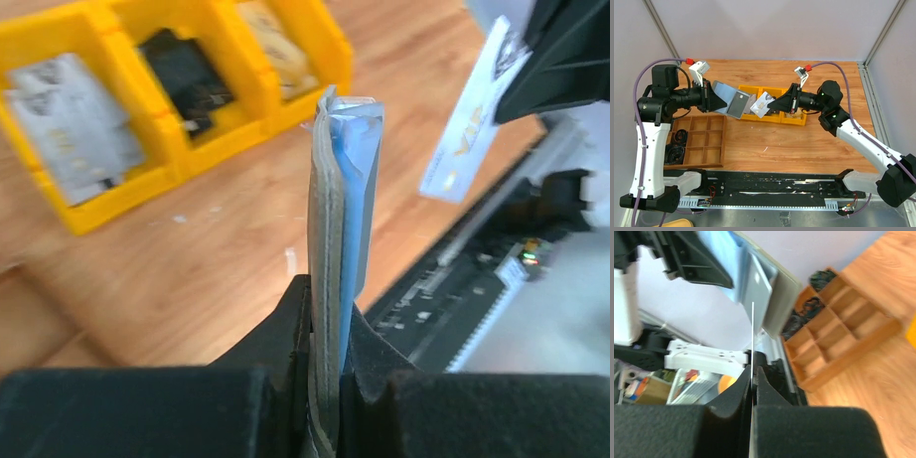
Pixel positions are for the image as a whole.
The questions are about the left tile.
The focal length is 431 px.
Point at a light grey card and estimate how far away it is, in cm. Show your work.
Position in the image: (74, 125)
Edges: (38, 63), (113, 185)
Span in pixels = sqrt((113 - 38)^2 + (185 - 63)^2) = 143 px
Physical span ≈ 13.7 cm
Depth = focal length * physical span / span in pixels = 431 * 13.7 / 143 = 41.3 cm
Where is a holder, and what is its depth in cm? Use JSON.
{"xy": [344, 189], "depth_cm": 7.4}
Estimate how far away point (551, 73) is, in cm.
22.8
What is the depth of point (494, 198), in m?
0.693
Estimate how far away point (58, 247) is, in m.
0.414
